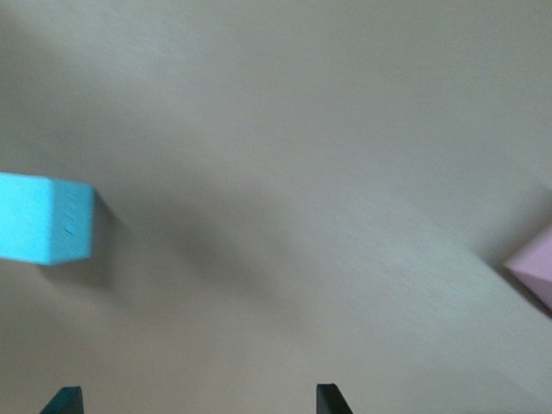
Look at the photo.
Would turning the camera right swing it toward or away from the red-pink block at (529, 264)?
A) toward
B) away from
A

If motion from the blue block at (27, 218)'s position to the red-pink block at (529, 264)'s position continued one more equal step, would it end up to the right or left of the red-pink block at (529, 264)?
A) right
B) left
A

